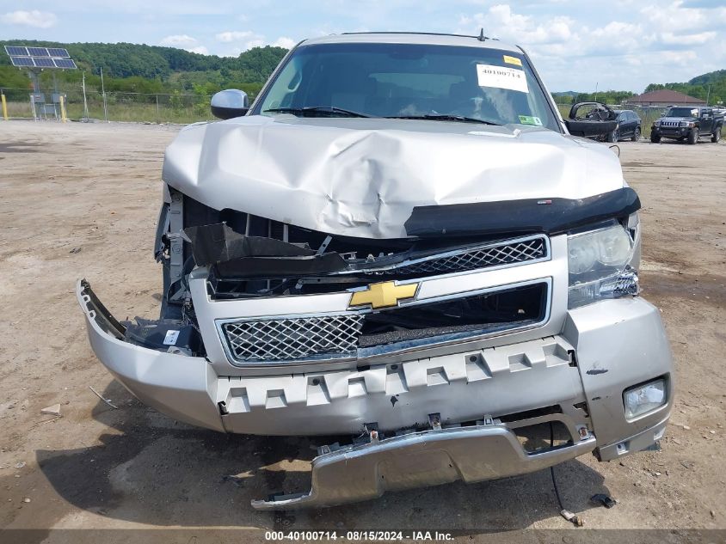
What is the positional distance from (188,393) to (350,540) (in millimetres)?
893

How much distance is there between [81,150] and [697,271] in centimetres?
1647

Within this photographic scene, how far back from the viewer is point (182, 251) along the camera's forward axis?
286 cm

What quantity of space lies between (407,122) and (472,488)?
1804 millimetres

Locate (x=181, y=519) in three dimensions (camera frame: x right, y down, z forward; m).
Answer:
(-0.75, 1.02, 2.57)

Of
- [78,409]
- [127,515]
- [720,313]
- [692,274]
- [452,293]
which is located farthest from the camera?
[692,274]

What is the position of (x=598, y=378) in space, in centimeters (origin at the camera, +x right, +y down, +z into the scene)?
(81, 37, 214)

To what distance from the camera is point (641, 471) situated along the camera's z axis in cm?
289

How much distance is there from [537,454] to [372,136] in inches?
53.7

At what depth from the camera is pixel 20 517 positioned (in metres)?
2.56

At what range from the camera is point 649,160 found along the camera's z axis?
17.4 meters

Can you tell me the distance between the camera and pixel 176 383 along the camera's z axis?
7.11 feet

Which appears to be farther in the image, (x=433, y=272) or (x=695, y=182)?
(x=695, y=182)

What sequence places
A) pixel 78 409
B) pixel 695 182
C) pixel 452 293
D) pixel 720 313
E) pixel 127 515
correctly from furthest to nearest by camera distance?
pixel 695 182 → pixel 720 313 → pixel 78 409 → pixel 127 515 → pixel 452 293

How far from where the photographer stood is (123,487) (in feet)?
9.10

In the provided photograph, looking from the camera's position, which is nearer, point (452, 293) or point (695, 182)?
point (452, 293)

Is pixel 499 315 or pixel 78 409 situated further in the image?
pixel 78 409

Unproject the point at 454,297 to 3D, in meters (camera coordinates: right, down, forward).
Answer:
(0.31, 0.09, 2.13)

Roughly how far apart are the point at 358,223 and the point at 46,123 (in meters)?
36.2

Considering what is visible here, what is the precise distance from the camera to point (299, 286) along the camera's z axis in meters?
2.27

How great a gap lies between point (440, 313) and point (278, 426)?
0.74 meters

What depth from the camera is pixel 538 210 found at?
7.32 feet

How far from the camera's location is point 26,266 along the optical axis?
5.95 metres
